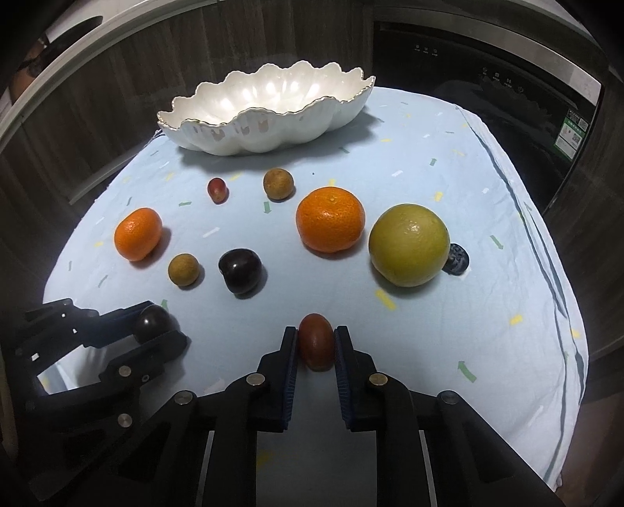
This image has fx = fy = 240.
closer: pixel column 139, row 221 or pixel column 397, row 251 ... Pixel column 397, row 251
closer: pixel column 236, row 290 or pixel column 280, row 225 ... Pixel column 236, row 290
closer: pixel column 332, row 104 or pixel column 480, row 392 ... Pixel column 480, row 392
camera-to-pixel column 358, row 334 distance ... 12.8 cm
true distance pixel column 358, row 334 to pixel column 332, row 104 ... 18.8 cm
estimated 3D distance, pixel column 280, row 225 to pixel column 236, row 290 ... 6.4 cm
Euclidean pixel column 139, row 221–pixel column 397, row 251 ... 18.2 cm
